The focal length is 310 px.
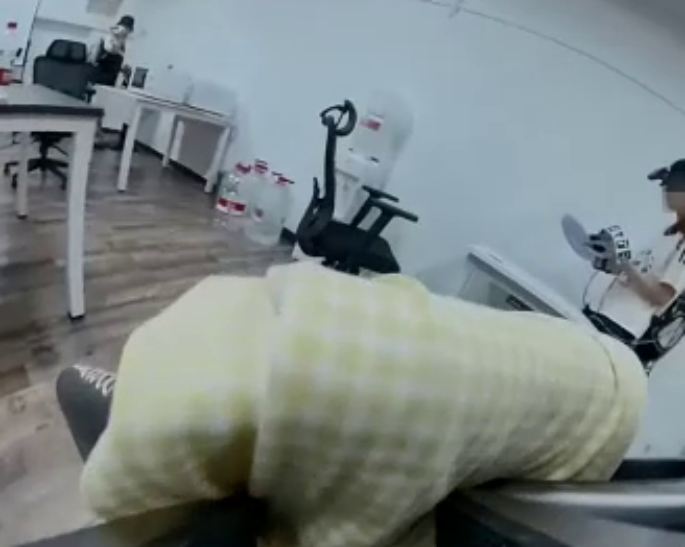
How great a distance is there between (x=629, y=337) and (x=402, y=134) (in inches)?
68.87

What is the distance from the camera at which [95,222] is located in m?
1.640

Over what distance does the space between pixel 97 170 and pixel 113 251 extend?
159.0 cm

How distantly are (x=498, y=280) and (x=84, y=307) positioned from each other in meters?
1.577

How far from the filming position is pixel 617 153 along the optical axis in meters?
1.474

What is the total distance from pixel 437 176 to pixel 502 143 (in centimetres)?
44.7

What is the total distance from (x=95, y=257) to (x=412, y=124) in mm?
2007

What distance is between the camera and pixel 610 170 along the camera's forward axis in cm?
150.1

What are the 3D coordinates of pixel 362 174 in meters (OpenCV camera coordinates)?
(0.125, -0.641, 2.044)

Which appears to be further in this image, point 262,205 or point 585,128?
point 262,205

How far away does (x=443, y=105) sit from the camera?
1950 mm

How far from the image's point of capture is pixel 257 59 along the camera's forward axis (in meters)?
2.639

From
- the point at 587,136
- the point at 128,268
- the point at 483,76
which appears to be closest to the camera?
the point at 128,268

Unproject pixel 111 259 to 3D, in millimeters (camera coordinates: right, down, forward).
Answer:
(-1140, -112, 1394)

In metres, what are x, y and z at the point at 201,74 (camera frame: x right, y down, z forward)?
(-1.422, -2.111, 2.986)

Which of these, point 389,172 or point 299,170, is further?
point 299,170

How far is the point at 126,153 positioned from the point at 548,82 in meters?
2.858

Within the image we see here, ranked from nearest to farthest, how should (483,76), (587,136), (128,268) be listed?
(128,268) → (587,136) → (483,76)

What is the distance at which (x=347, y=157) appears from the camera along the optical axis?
2085mm

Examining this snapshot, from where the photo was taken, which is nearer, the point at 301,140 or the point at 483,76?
the point at 483,76

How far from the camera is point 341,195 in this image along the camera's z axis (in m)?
2.095

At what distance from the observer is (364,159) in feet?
6.731

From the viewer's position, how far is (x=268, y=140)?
2.632 m
